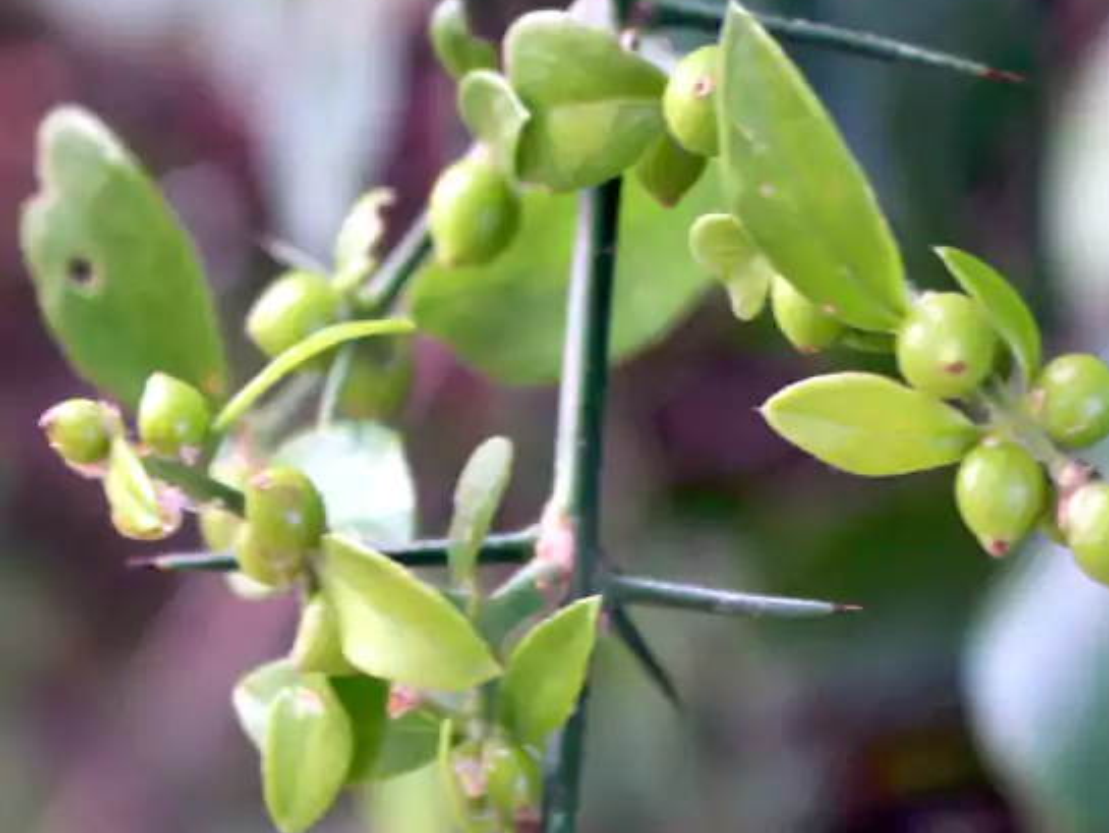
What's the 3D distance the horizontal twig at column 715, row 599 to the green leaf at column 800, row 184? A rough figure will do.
0.02 m
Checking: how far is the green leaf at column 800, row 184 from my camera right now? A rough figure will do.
0.13 m
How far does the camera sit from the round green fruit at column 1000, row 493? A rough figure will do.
0.13 m
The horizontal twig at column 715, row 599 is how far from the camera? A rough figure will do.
0.14 m
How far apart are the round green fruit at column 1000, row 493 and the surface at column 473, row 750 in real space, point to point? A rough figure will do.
0.03 m
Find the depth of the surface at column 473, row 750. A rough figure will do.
0.14 m
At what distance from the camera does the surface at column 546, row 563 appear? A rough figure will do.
0.14 m
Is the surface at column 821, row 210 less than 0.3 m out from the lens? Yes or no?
yes
